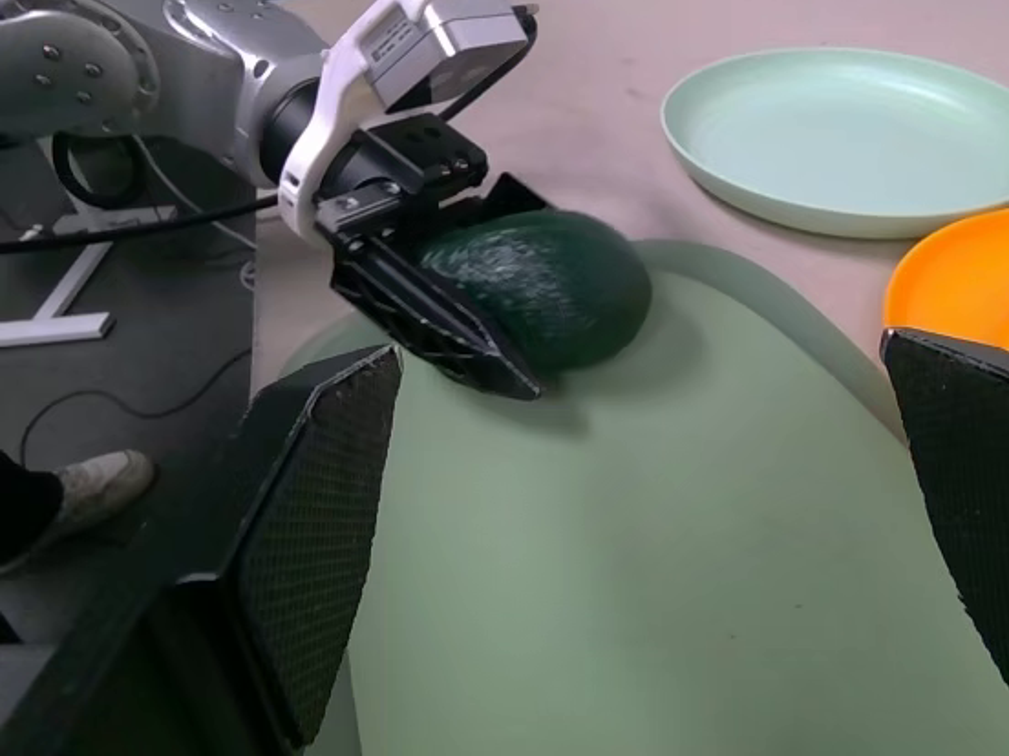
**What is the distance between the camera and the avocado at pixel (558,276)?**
Measured from the camera, the avocado at pixel (558,276) is 9.3in away.

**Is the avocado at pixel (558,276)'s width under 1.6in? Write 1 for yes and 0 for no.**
0

